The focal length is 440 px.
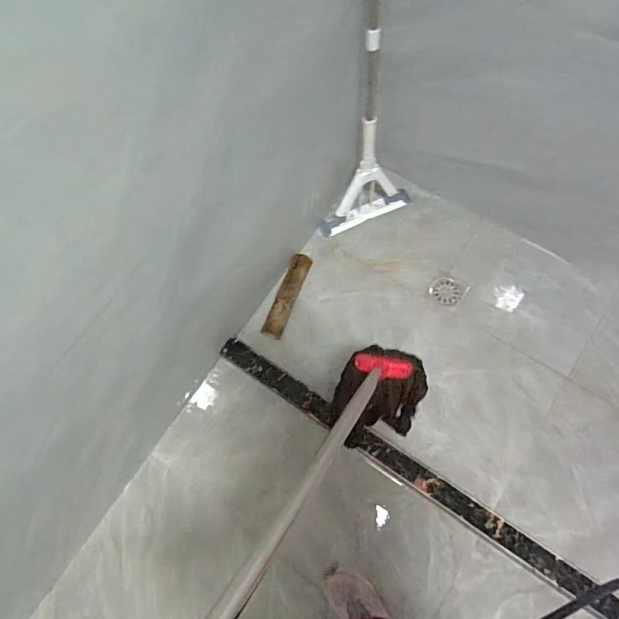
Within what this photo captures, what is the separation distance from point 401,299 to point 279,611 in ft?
2.87

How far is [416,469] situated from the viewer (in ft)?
3.60

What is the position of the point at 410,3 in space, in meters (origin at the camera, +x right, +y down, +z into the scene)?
(0.229, -0.701, 1.083)

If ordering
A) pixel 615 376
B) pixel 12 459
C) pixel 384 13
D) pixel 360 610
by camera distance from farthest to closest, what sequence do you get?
pixel 615 376
pixel 384 13
pixel 360 610
pixel 12 459

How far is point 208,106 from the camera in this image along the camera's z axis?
653mm

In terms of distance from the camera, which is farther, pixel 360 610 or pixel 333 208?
pixel 333 208

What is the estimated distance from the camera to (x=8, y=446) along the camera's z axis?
26.05 inches

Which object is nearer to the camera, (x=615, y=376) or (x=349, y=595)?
(x=349, y=595)

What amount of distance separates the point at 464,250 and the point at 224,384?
32.26 inches

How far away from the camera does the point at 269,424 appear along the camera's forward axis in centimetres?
119.4

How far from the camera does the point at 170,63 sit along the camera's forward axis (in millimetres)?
555

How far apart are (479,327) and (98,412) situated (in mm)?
1022

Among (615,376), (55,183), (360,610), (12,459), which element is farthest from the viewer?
(615,376)

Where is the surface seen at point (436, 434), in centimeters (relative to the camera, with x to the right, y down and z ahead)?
(32.9, 32.8, 115.6)

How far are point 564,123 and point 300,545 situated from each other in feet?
4.04

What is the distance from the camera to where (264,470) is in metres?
1.17

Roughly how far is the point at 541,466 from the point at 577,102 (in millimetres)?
890

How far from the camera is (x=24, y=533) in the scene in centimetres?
85.4

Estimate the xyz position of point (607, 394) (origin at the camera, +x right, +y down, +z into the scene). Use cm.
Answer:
(78.3, 22.8, 120.2)

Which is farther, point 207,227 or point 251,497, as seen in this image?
point 251,497

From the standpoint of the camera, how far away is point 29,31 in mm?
408

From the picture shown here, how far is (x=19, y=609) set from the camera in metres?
1.00

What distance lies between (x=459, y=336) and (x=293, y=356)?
481 millimetres
